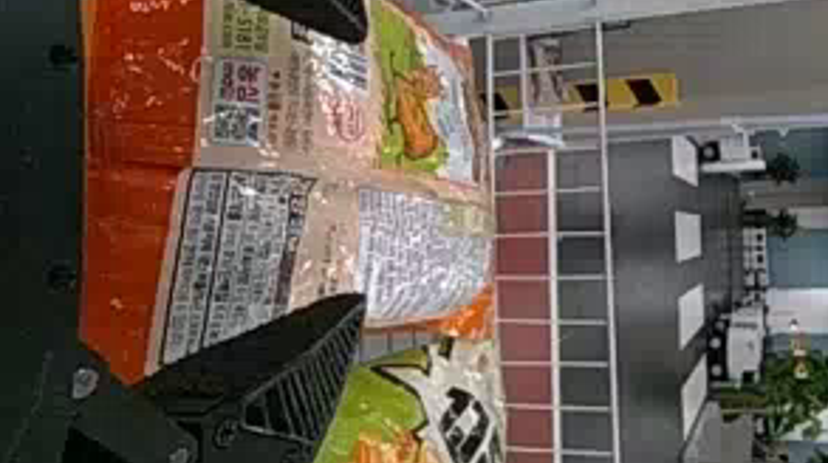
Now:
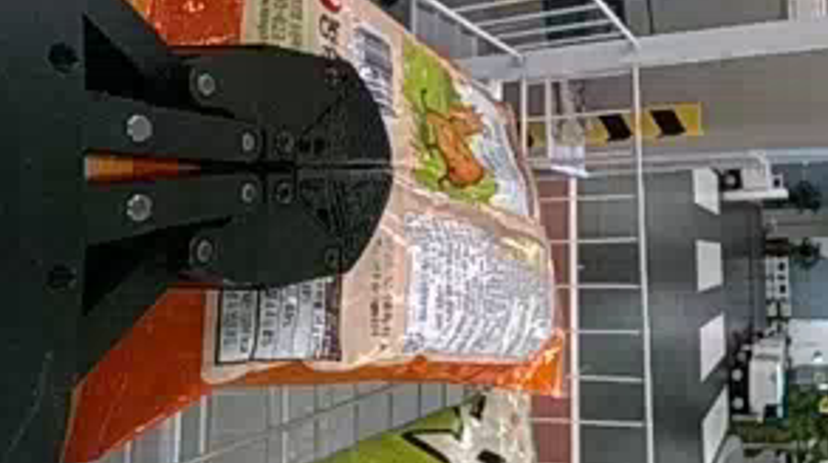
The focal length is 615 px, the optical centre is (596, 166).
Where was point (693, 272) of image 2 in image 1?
[672, 243]
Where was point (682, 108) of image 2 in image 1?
[658, 77]
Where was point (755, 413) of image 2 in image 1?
[733, 380]
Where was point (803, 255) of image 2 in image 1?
[781, 226]
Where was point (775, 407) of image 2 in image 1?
[753, 374]
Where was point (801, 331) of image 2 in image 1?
[778, 300]
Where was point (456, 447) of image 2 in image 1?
[425, 382]
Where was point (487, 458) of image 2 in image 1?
[456, 395]
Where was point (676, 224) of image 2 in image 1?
[655, 195]
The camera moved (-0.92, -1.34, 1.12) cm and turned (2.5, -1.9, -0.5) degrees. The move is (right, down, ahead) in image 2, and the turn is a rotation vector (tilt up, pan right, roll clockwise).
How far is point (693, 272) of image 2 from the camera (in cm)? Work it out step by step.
In image 1: (672, 243)
Lens distortion: small
Corrected for the turn = (672, 243) rotated by (-2.5, 1.9, 0.5) degrees = (693, 272)
Shift in x = 693 - 693 = 0 px, too small to triangulate
Estimated depth: about 621.5 cm
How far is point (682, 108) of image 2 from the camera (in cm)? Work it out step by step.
In image 1: (658, 77)
Lens distortion: small
Corrected for the turn = (658, 77) rotated by (-2.5, 1.9, 0.5) degrees = (679, 105)
Shift in x = 679 - 682 = -3 px, too small to triangulate
Estimated depth: about 201.3 cm
